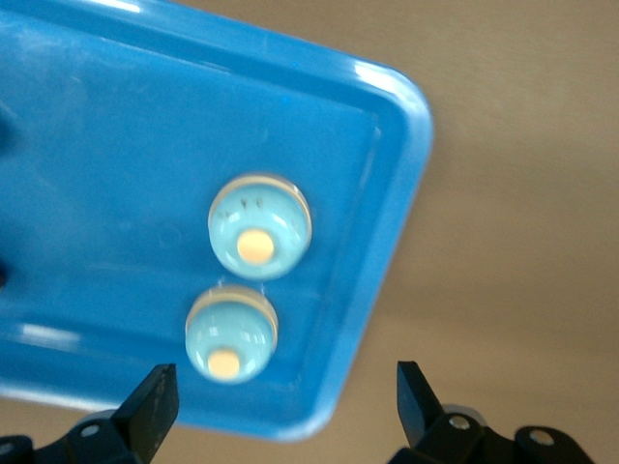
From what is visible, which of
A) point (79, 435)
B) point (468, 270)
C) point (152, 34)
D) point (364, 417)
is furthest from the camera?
point (364, 417)

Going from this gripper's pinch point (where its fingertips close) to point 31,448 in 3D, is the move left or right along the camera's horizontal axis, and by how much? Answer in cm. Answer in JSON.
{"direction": "left", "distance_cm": 6.5}

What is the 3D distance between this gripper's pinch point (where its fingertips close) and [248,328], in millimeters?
82

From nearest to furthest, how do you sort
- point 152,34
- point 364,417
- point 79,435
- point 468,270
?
point 79,435, point 152,34, point 468,270, point 364,417

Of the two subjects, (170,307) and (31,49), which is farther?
(170,307)

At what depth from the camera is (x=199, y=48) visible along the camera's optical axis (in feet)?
0.623

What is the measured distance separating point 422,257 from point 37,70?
26.2cm

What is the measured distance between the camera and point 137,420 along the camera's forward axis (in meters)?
0.115

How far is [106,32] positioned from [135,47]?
0.049 ft

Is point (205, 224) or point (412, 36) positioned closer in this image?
point (412, 36)

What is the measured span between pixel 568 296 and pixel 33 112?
1.244 feet

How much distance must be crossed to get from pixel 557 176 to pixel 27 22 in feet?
1.070

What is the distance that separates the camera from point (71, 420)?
30.5 centimetres

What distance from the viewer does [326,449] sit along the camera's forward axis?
32.8 centimetres

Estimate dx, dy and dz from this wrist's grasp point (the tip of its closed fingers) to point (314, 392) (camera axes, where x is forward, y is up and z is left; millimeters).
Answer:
(104, -55, -13)

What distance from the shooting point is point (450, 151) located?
235 mm

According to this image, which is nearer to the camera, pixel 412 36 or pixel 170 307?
pixel 412 36

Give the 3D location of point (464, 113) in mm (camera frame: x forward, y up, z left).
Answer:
(227, 73, -93)

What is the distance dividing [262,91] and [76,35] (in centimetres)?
10.4

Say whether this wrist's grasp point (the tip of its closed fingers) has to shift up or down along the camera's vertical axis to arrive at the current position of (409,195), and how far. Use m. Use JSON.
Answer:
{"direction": "up", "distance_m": 0.081}

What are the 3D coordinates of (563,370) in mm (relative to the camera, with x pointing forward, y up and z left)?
(304, -113, -206)

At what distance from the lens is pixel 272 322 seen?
25.5 centimetres

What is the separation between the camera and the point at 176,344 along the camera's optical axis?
0.279m

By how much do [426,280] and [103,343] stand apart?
0.242 metres

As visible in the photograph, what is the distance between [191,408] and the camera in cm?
27.1

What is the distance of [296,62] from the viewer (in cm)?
18.4

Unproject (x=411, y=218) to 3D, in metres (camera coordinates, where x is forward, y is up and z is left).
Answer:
(0.251, 0.010, -0.067)
